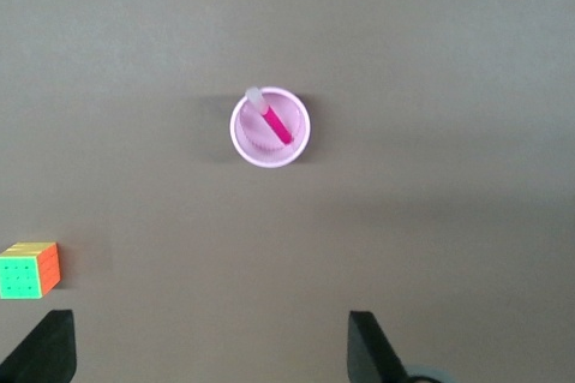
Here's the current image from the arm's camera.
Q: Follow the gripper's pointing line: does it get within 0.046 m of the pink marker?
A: No
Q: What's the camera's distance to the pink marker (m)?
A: 0.507 m
